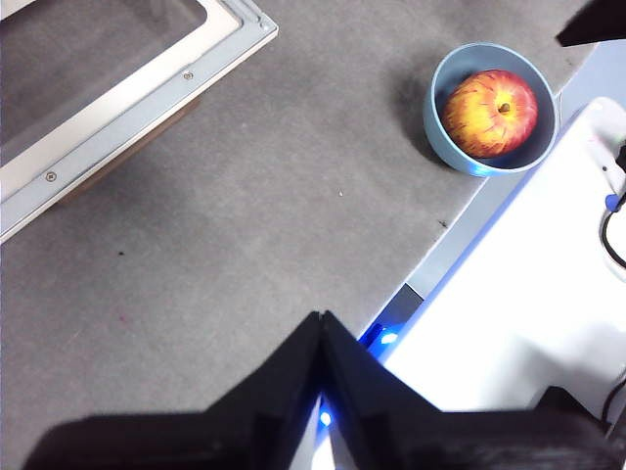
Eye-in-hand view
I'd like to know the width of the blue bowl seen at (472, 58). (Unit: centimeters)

Probably around 11 centimeters.

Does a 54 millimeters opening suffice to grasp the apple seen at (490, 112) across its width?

no

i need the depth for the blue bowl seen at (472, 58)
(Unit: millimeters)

I'd estimate 398 millimeters.

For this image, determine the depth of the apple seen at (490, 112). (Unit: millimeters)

376 millimeters.

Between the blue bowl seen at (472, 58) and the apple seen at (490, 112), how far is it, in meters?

Roughly 0.06 meters.

